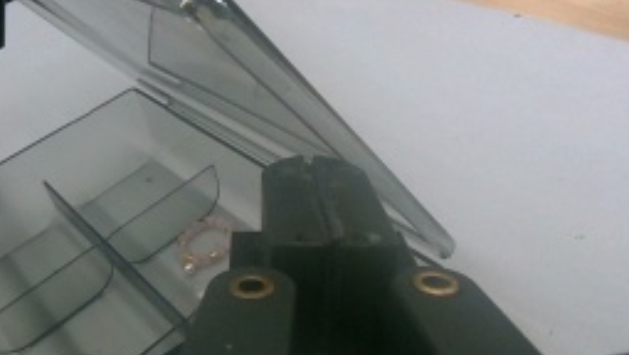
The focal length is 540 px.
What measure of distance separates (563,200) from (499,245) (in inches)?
1.54

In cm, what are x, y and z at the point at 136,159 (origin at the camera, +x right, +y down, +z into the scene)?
(-9.5, -1.0, 27.9)

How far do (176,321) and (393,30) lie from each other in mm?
251

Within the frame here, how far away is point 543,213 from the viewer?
23.5cm

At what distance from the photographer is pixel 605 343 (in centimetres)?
18.8

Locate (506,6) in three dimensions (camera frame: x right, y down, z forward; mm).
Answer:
(142, -127, 418)

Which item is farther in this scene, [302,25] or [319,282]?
[302,25]

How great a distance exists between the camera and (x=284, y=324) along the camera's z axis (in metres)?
0.062

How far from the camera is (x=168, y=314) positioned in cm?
19.6

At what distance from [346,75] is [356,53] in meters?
0.026

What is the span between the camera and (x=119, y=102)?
0.844 ft

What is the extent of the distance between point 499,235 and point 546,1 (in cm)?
26.1

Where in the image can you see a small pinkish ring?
(205,242)

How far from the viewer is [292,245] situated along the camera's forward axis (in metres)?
0.079

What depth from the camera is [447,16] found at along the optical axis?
37.4 cm

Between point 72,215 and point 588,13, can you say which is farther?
point 588,13

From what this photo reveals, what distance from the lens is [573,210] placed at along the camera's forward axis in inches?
9.22

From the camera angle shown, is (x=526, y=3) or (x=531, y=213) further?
(x=526, y=3)
